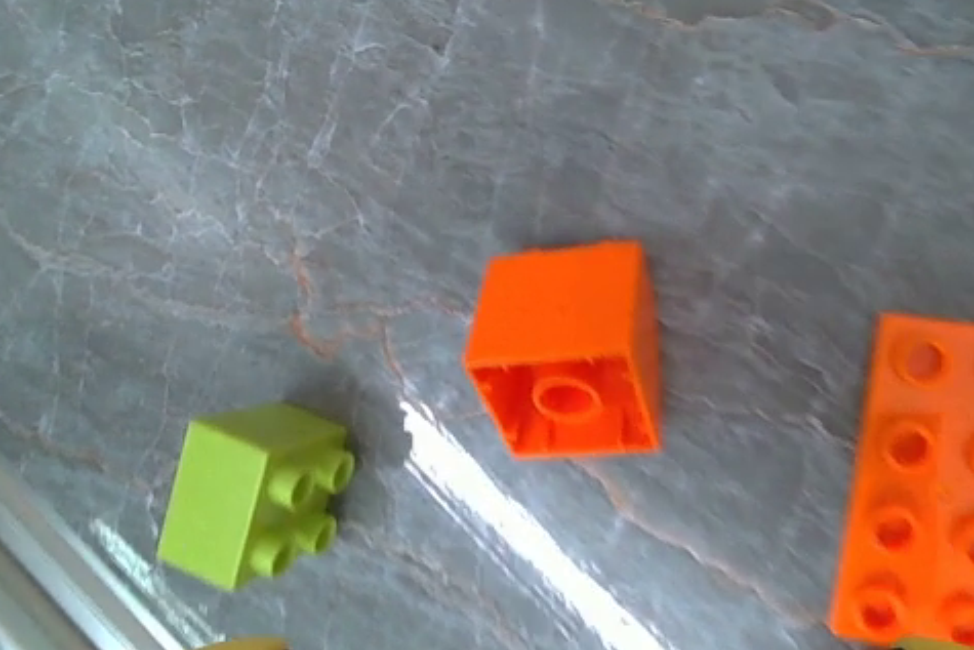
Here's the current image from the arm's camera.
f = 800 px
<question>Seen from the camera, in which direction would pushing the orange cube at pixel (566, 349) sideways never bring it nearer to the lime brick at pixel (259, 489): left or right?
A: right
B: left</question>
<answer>A: right</answer>
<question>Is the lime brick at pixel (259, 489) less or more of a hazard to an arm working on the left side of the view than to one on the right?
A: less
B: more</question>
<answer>B: more</answer>
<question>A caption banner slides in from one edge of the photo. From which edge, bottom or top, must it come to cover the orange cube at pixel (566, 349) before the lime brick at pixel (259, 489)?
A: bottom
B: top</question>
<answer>B: top</answer>
